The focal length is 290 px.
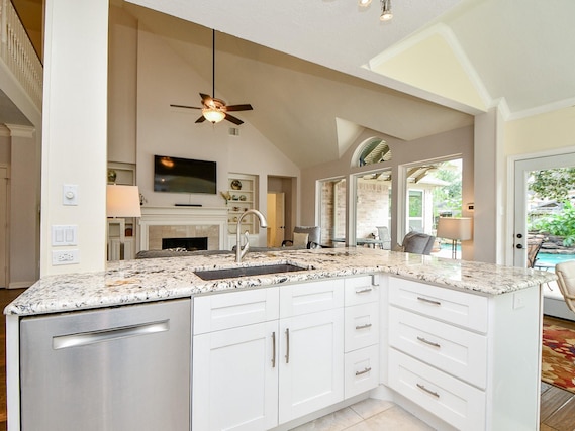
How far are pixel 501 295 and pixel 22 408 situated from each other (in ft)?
6.78

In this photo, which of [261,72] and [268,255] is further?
[261,72]

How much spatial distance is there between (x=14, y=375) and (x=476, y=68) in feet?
15.4

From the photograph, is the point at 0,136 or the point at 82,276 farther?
the point at 0,136

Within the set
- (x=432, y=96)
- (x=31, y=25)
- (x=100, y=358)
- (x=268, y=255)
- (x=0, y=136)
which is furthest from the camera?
(x=31, y=25)

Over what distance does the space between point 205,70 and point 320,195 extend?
12.7 feet

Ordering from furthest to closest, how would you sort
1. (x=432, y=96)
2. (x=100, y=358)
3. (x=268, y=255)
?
1. (x=432, y=96)
2. (x=268, y=255)
3. (x=100, y=358)

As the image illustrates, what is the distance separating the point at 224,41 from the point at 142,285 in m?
5.50

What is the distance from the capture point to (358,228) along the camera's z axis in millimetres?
6465

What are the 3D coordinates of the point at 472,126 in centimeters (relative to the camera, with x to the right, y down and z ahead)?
(255, -123, 420)

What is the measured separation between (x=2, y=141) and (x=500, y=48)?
278 inches

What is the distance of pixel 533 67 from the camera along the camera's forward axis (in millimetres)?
3365

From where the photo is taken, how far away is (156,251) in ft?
9.78

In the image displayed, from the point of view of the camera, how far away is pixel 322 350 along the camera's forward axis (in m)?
1.70

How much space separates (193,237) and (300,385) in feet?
16.9

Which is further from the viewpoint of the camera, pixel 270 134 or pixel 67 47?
pixel 270 134

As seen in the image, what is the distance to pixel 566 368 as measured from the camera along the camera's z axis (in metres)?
2.47

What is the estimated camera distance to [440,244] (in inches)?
199

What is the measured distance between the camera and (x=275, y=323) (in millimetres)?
1539

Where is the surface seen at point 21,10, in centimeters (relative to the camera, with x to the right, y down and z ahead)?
(-558, -430, 594)

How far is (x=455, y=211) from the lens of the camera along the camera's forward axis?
4558 millimetres

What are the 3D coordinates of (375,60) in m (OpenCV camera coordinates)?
(0.77, -1.38, 2.64)

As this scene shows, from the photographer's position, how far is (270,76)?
561cm
